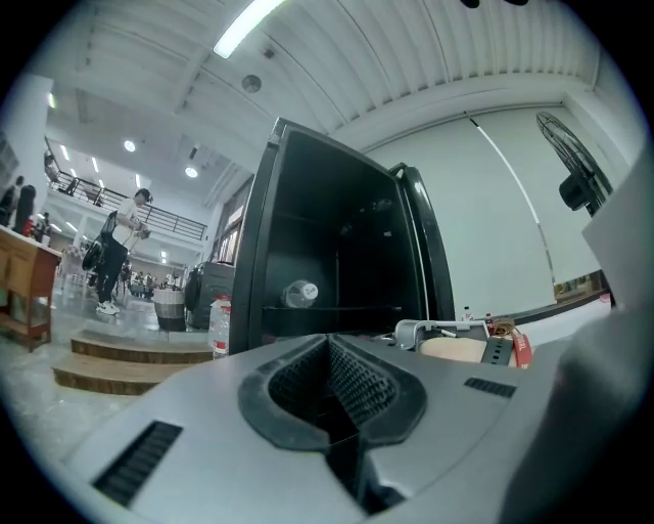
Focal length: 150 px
Say the depth of the fridge door at <434, 256>.

The distance between the lens and the fridge door at <434, 256> is 0.323 meters.

the spot at <196, 292> further than 1.3 meters from cam
True or false?

True.

Would you say the spot at <285, 151> sits under 0.1 meters away from the camera? True or false?

False.

Roughly how far is the spot at <285, 151> from the fridge door at <434, 256> in the actual scene?

The direct distance between the spot at <285, 151> and the fridge door at <434, 256> works out to 0.393 meters.

please estimate depth for the spot at <291, 243>

From the lens, the spot at <291, 243> is about 0.562 meters away.

